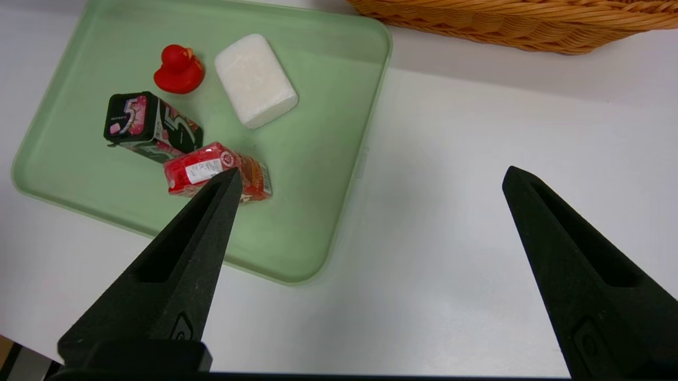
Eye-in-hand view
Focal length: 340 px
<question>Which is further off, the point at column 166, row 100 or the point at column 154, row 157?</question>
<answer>the point at column 166, row 100</answer>
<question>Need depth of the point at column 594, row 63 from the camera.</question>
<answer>0.305 meters</answer>
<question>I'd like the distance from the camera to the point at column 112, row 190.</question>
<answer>0.363 meters</answer>
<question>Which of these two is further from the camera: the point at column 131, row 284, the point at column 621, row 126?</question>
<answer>the point at column 621, row 126</answer>
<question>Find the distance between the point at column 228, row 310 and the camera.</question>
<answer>0.313 meters</answer>
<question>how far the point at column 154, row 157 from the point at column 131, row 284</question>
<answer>0.290 meters</answer>
